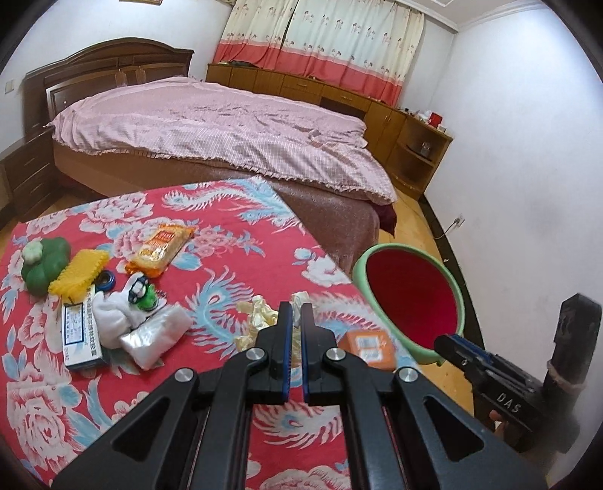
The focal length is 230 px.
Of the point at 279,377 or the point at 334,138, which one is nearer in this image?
the point at 279,377

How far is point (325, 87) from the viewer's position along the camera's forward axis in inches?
92.65

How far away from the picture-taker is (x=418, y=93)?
227.7cm

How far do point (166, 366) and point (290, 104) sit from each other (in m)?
1.988

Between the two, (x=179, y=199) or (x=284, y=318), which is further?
(x=179, y=199)

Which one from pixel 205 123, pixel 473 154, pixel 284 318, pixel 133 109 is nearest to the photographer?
pixel 284 318

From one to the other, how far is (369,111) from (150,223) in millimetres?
2871

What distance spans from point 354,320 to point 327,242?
50.7cm

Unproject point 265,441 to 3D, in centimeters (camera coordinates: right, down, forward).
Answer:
(-2.8, 16.2, 14.5)

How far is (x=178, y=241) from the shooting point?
0.872ft

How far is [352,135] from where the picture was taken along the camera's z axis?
1181 millimetres

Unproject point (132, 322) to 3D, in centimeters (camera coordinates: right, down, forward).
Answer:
(-14.9, 6.5, 16.0)

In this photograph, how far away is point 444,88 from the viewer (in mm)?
1936

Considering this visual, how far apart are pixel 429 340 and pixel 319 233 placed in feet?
1.533

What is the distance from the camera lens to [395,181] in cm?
226.4

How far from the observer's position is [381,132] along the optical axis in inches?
94.17

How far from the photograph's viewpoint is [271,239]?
334 millimetres
